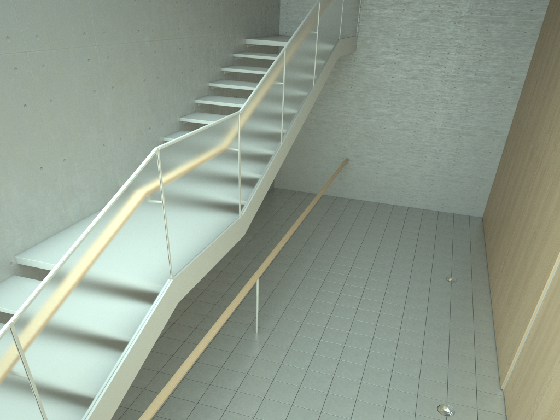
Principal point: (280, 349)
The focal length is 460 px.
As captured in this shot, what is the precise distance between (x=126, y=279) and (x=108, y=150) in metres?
2.65

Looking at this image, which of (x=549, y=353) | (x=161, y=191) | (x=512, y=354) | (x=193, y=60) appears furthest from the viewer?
(x=193, y=60)

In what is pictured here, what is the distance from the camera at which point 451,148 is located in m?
9.39

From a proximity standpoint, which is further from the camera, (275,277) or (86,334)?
(275,277)

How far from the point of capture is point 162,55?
5.62m

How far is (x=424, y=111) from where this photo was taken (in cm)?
917

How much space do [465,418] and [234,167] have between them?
354 cm

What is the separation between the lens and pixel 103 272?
2.92 meters

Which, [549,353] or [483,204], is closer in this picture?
[549,353]

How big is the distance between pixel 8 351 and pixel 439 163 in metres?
9.47

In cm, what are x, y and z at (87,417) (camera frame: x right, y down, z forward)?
(-127, 45, 307)

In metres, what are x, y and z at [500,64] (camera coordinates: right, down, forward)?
(3.99, -5.14, 8.40)

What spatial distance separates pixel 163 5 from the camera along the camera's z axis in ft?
17.9

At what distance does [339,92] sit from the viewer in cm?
943

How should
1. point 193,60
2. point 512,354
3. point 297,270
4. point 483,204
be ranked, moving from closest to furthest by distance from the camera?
point 512,354 → point 193,60 → point 297,270 → point 483,204

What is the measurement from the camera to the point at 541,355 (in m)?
4.33

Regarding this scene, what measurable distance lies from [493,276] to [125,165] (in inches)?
219

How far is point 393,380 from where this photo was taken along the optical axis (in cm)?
544

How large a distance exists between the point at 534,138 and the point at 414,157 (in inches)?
132

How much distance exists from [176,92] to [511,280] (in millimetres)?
5027

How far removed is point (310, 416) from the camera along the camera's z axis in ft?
16.1

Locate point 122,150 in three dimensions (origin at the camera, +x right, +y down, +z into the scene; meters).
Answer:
(-1.79, -2.26, 5.29)
